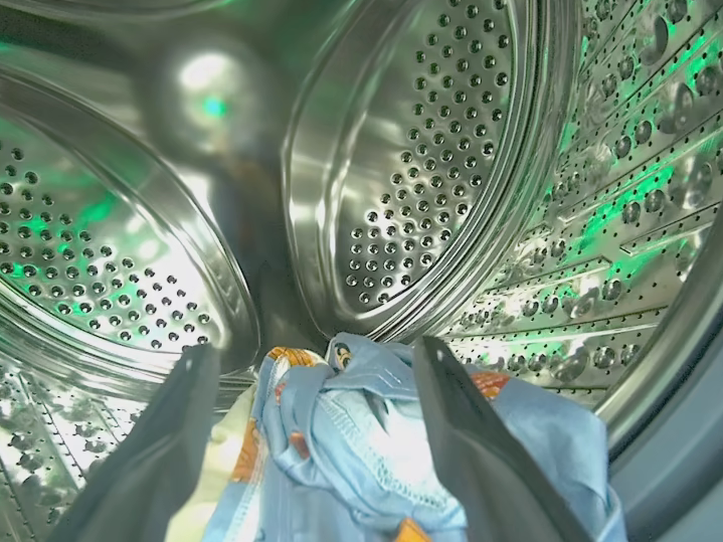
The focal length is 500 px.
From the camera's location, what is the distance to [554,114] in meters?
0.387

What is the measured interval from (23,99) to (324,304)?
278 millimetres

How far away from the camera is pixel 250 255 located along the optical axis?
399mm

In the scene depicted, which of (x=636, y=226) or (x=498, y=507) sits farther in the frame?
(x=636, y=226)

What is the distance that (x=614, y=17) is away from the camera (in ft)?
1.049

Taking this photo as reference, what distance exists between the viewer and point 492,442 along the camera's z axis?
0.080 meters

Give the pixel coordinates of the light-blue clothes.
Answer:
(340,477)

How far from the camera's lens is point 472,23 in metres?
0.376

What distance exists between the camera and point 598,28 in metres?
0.335

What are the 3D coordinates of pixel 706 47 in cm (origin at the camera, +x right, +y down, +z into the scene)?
(17.9, -11.6, 26.0)

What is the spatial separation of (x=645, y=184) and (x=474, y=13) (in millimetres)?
180

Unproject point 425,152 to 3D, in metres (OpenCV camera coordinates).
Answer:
(0.052, -0.097, 0.409)

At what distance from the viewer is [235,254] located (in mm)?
397

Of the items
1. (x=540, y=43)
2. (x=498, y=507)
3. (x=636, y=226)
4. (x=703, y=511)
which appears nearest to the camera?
(x=498, y=507)

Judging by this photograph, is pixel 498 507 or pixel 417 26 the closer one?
pixel 498 507

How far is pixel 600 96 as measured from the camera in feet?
1.118

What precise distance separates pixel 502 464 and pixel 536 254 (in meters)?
0.334

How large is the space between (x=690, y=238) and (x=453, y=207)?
0.642 feet
